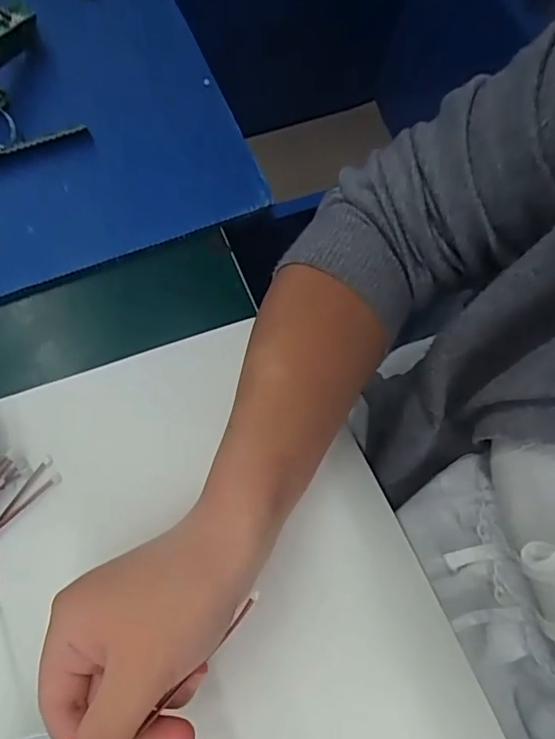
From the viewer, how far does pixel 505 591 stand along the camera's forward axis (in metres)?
0.298

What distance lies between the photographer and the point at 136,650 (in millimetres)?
182

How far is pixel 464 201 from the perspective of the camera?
0.851 feet

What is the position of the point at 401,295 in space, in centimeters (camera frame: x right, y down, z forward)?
(6.6, -3.7, 30.3)

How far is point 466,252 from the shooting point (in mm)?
277

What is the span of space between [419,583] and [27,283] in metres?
0.297

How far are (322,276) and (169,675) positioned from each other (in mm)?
201

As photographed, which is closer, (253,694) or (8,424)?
(253,694)

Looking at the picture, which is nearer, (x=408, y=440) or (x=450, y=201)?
(x=450, y=201)

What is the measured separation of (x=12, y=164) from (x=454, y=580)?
15.44 inches

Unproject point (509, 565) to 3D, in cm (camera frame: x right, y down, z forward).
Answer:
(13.0, 11.3, 29.5)

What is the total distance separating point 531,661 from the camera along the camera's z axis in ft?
0.974

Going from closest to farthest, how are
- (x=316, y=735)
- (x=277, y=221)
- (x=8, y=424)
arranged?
1. (x=316, y=735)
2. (x=8, y=424)
3. (x=277, y=221)

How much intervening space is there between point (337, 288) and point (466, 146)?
0.260 feet

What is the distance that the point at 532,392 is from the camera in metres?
0.239

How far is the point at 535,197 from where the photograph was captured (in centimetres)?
24.3

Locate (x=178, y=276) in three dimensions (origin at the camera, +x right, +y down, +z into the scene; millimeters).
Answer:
(-64, -56, 335)

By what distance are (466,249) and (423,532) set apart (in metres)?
0.182

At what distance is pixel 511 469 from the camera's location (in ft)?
0.828

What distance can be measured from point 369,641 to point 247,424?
0.485ft

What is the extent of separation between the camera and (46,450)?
28.0cm

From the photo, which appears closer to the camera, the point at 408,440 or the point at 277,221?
the point at 408,440

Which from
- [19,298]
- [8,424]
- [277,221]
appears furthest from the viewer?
[277,221]
